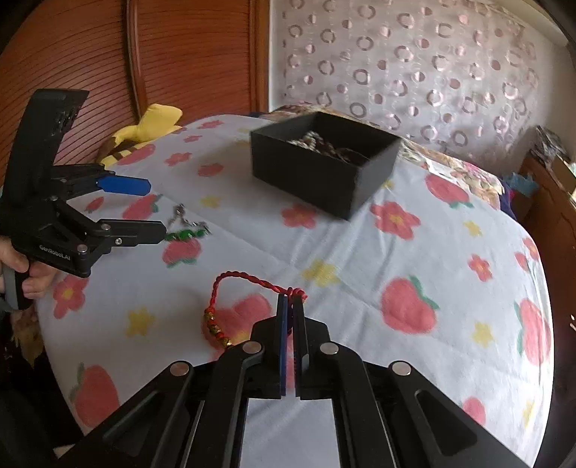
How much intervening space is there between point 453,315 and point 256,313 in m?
0.152

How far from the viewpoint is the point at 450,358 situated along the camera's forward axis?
0.115m

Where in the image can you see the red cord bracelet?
[231, 281]

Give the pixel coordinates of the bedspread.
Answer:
(366,262)

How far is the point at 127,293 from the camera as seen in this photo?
14.7 centimetres

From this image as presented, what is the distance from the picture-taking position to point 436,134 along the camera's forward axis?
153.1cm

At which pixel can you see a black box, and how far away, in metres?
(325, 172), 0.191 metres

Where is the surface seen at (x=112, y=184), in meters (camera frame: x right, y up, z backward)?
(-0.176, 0.052, -0.180)

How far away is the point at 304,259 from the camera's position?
179mm

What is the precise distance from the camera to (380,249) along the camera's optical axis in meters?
0.188

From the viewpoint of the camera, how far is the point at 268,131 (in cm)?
24.0

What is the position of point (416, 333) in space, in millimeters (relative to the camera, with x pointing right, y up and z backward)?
(90, -68, -132)

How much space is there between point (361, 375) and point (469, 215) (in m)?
0.283

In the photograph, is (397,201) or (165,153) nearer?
(397,201)

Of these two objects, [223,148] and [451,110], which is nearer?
[223,148]

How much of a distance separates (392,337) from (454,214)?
191 millimetres

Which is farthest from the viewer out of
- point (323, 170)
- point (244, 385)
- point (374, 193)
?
point (374, 193)

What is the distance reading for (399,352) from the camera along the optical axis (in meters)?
0.124

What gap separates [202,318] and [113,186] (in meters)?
0.165

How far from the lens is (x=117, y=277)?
157 mm
